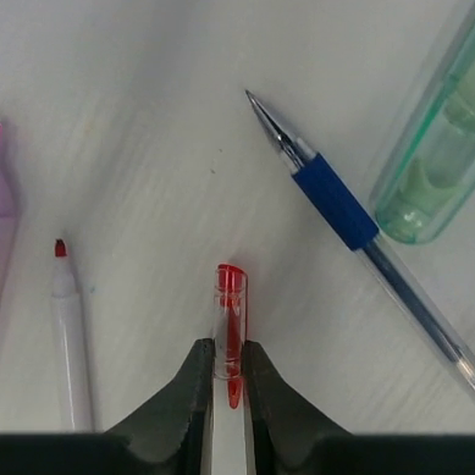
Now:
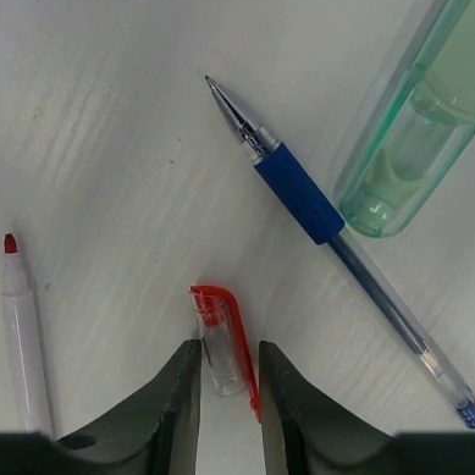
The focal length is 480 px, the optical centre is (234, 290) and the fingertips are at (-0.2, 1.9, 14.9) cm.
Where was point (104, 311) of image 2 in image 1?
[145, 315]
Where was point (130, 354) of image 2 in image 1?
[169, 356]
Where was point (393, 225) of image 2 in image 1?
[428, 232]
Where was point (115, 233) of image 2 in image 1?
[157, 240]
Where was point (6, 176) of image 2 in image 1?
[59, 185]
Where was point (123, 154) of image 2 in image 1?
[167, 164]
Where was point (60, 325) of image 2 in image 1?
[103, 327]
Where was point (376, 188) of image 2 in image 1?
[411, 196]
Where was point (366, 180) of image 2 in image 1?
[401, 188]
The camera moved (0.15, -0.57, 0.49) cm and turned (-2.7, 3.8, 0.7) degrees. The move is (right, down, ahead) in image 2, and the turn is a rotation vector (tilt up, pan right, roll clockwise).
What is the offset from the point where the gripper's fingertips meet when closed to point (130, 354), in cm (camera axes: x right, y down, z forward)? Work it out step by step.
Same point in image 1: (169, 356)
Lens distortion: small
Corrected for the turn = (169, 356) rotated by (2.7, -3.8, -0.7) degrees = (137, 335)
Parallax in y = 335 − 354 = -19 px
Pixels from centre = 335 − 290 = 45 px
Depth = (focal length × move down − pixels from centre × move ahead) / parallax = (480 × (-0.57) − 45 × 0.49) / (-19) = (-273.6 − 22.05) / (-19) = -295.65 / (-19) = 15.6 cm
Right of the camera = (x − centre x) × depth / focal length = (130 − 234) × 15.6 / 480 = -3.4 cm
Down from the camera = (y − centre y) × depth / focal length = (354 − 290) × 15.6 / 480 = 2.1 cm
From the fingertips = (right, down, depth) − fingertips = (-3.4, 2.1, 15.6) − (-0.2, 1.9, 14.9) = (-3.2, 0.2, 0.7) cm
Between the fingers? maybe
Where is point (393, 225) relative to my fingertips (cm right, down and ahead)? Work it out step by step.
Same point in image 1: (428, 232)
Lens distortion: small
Corrected for the turn = (428, 232) rotated by (2.7, -3.8, -0.7) degrees = (392, 208)
Parallax in y = 208 − 225 = -17 px
Pixels from centre = 208 − 290 = -82 px
Depth = (focal length × move down − pixels from centre × move ahead) / parallax = (480 × (-0.57) − (-82) × 0.49) / (-17) = (-273.6 − (-40.18)) / (-17) = -233.42 / (-17) = 13.7 cm
Right of the camera = (x − centre x) × depth / focal length = (393 − 234) × 13.7 / 480 = 4.5 cm
Down from the camera = (y − centre y) × depth / focal length = (225 − 290) × 13.7 / 480 = -1.9 cm
From the fingertips = (right, down, depth) − fingertips = (4.5, -1.9, 13.7) − (-0.2, 1.9, 14.9) = (4.7, -3.8, -1.2) cm
Between the fingers? no
